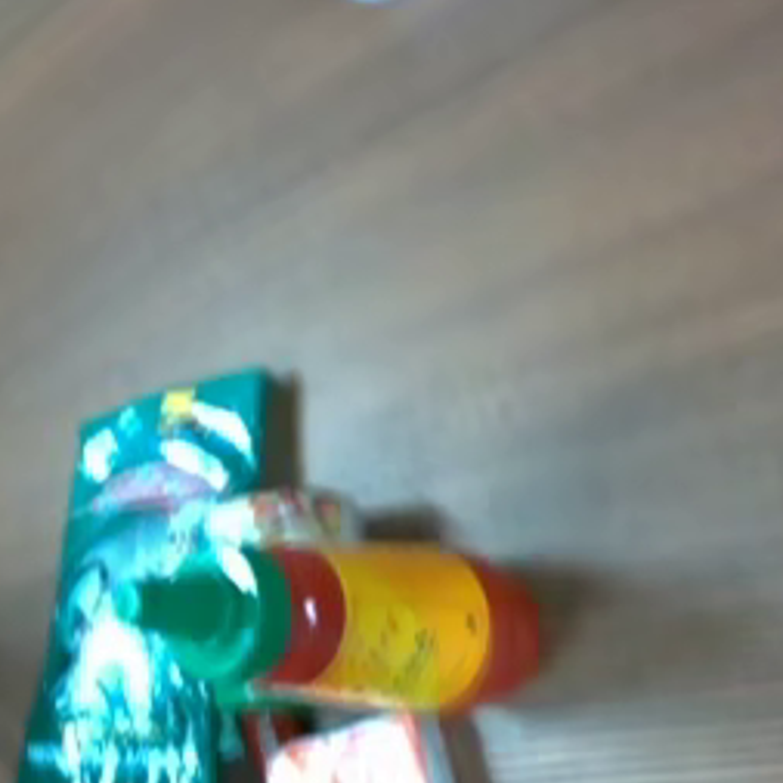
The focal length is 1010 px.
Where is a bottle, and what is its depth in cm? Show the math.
Position in the image: (363, 623)
Opposite edges: (326, 546), (326, 700)
Span in pixels = 700 − 546 = 154 px
Actual span ≈ 4.7 cm
Depth = focal length × actual span ÷ span in pixels = 1010 × 4.7 ÷ 154 = 30.8 cm
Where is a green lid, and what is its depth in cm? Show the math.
Position in the image: (211, 608)
Opposite edges: (187, 563), (234, 681)
Span in pixels = √((234 − 187)² + (681 − 563)²) = 127 px
Actual span ≈ 3.5 cm
Depth = focal length × actual span ÷ span in pixels = 1010 × 3.5 ÷ 127 = 27.8 cm
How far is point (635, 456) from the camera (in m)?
0.370
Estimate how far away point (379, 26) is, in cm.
48.3
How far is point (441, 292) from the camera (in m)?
0.437
